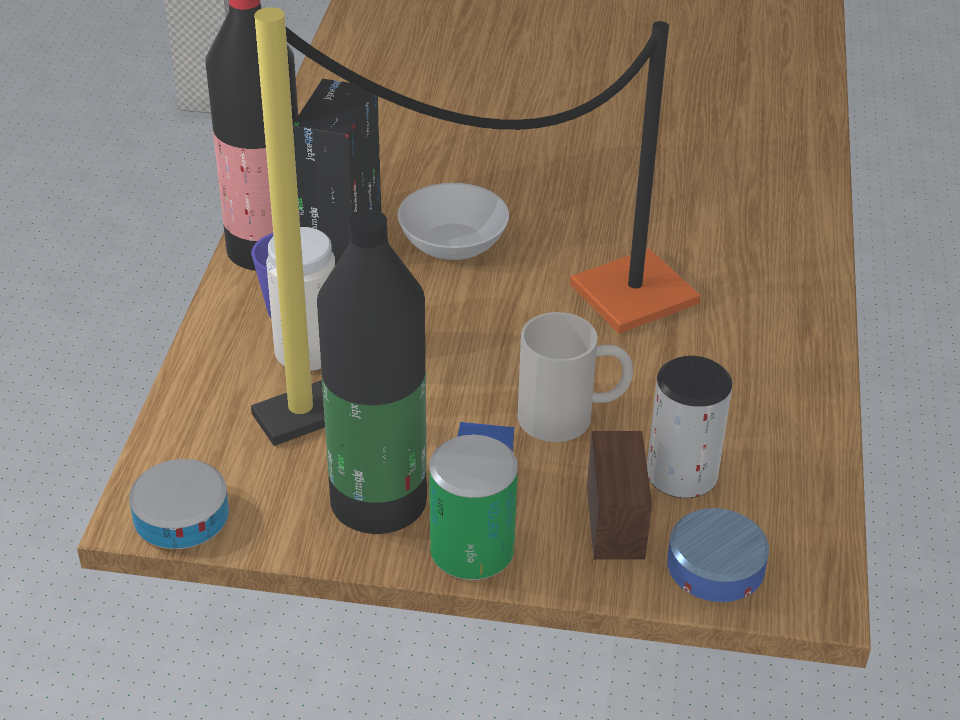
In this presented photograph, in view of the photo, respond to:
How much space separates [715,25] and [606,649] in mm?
879

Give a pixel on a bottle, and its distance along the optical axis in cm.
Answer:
(374,382), 130.6 cm

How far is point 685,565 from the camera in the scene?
135.7 centimetres

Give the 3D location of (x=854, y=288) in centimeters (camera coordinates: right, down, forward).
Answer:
(39.8, -7.6, 170.2)

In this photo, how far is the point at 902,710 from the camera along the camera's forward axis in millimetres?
2202

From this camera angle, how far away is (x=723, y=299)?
1.684m

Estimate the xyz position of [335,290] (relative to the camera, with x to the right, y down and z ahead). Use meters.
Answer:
(-0.115, -0.055, 1.276)

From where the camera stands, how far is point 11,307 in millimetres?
2837

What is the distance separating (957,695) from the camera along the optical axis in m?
2.223

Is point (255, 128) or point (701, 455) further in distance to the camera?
point (255, 128)

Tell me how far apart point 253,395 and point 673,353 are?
1.385 feet

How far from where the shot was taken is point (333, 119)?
162.2cm

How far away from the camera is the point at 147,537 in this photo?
1402 mm

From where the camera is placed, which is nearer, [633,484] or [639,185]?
[633,484]

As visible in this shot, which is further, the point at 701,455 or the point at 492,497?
the point at 701,455

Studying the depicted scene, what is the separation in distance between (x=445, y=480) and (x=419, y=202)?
0.519 metres

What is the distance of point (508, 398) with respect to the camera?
61.49 inches

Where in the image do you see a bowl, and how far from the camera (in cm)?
(453, 220), 177.3 cm

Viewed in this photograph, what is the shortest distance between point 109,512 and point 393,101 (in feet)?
1.469
